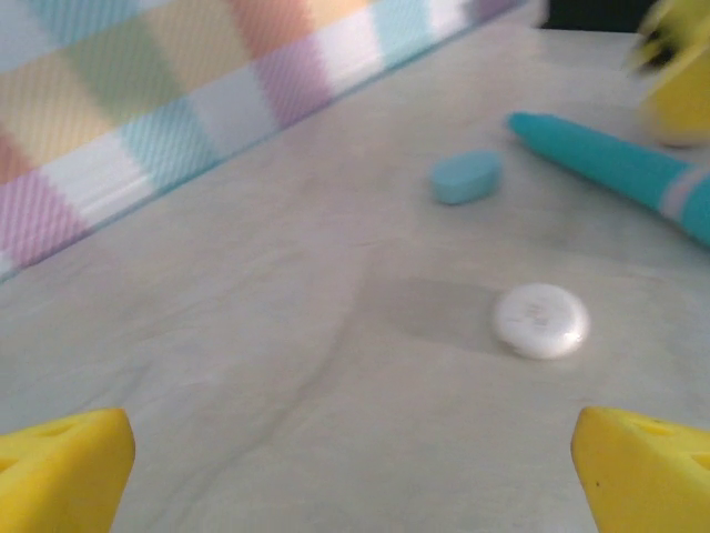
<question>distance from camera to the point at <692, 192>? Use centimetres. No need to be exact.</question>
<answer>About 26 centimeters.</answer>
<question>Distance of the point at <509, 292> from the lens? Use centimetres. No need to be exact.</question>
<answer>About 29 centimeters.</answer>
<question>How far is the point at <169, 484> located from the point at <387, 27>? Use centimetres. No need to be exact.</question>
<answer>About 58 centimeters.</answer>
<question>Does the point at <387, 27> fall at a range of less than 100 centimeters from the camera? (Y/N)</question>
<answer>Y.</answer>
<question>Distance from the point at <454, 444> to the point at <509, 292>? Use centimetres. No need to be exact.</question>
<answer>About 11 centimeters.</answer>
